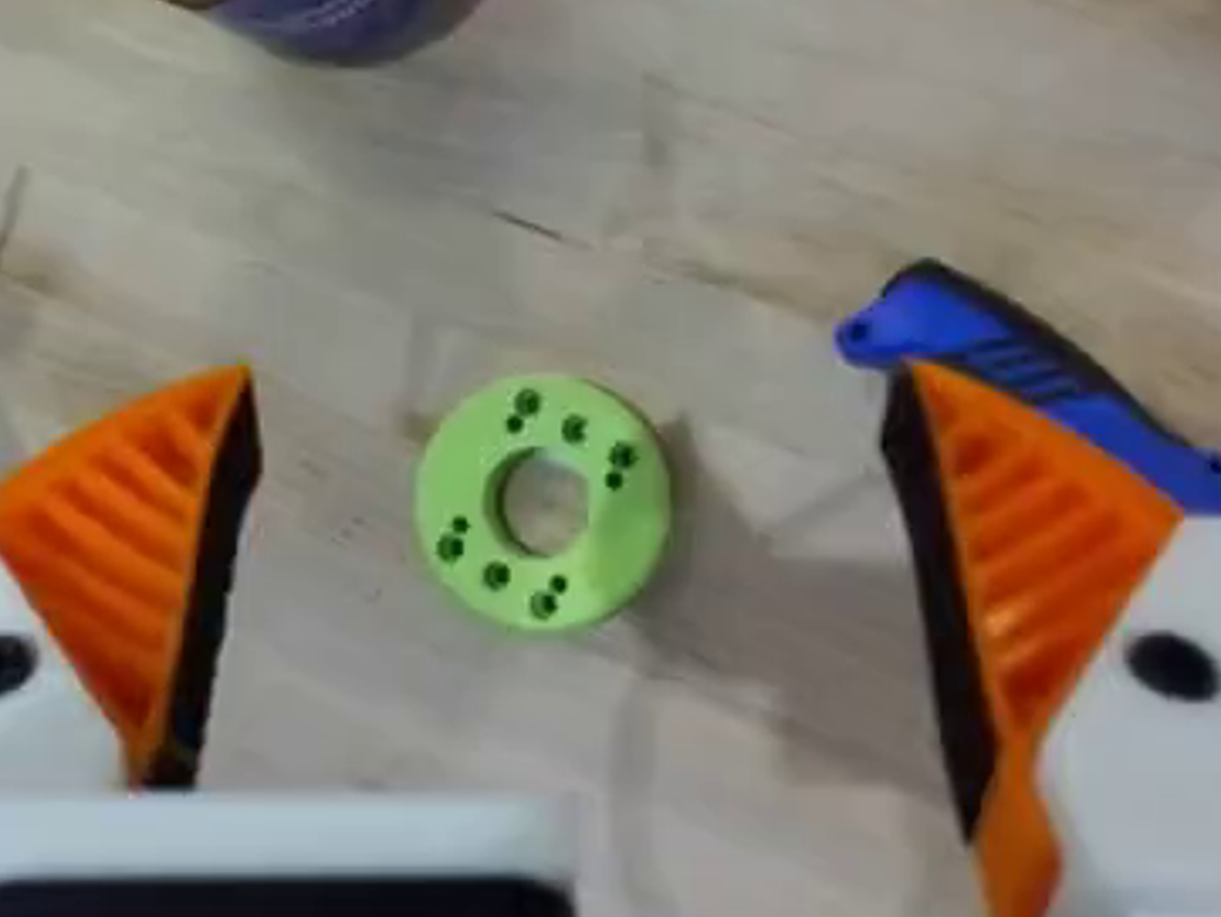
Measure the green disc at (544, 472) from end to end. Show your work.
Real size ≈ 8.7 cm
Endpoints: (544, 377), (544, 631)
Size in pixels = 631 − 377 = 254 px
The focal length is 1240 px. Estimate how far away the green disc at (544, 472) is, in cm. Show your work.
Distance = focal length × real size / size in pixels = 1240 × 8.7 / 254 = 42.5 cm
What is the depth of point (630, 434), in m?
0.420
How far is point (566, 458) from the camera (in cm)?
42.3
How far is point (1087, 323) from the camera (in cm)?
41.1
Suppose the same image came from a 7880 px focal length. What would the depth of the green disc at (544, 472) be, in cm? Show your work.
Distance = focal length × real size / size in pixels = 7880 × 8.7 / 254 = 269.9 cm
